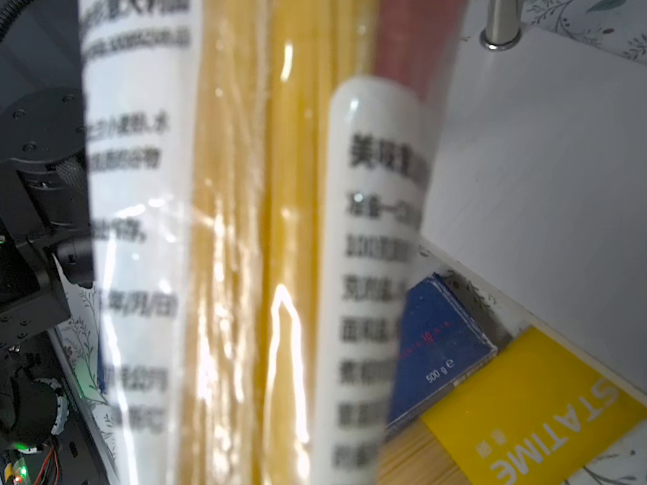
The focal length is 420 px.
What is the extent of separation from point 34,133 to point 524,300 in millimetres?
319

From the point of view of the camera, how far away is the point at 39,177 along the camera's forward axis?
7.44 inches

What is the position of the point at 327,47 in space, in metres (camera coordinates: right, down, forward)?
(0.000, -0.022, 0.051)

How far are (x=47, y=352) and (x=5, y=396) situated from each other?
0.420 ft

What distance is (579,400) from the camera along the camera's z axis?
0.319 m

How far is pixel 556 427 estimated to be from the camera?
0.315 metres

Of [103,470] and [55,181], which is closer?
[55,181]

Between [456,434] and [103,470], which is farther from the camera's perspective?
[103,470]

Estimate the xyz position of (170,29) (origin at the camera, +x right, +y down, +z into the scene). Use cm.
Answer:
(-1.9, -2.5, 4.8)

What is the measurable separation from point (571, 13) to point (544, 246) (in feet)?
0.903

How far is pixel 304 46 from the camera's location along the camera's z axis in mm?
51

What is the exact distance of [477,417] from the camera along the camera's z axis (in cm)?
32.2

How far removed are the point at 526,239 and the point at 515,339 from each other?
7.4 cm

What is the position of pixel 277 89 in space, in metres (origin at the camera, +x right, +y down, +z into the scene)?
(-0.006, -0.018, 0.051)

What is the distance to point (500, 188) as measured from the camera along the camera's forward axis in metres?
0.345

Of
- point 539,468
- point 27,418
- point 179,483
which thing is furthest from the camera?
point 27,418

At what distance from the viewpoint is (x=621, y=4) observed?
46.3cm

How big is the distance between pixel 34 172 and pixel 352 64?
0.200 m

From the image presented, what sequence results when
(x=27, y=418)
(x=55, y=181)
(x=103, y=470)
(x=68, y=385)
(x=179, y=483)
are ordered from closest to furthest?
(x=179, y=483)
(x=55, y=181)
(x=27, y=418)
(x=103, y=470)
(x=68, y=385)

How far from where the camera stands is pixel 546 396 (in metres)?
0.321

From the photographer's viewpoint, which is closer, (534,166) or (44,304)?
(44,304)

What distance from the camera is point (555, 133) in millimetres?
354

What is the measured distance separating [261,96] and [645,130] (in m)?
0.375
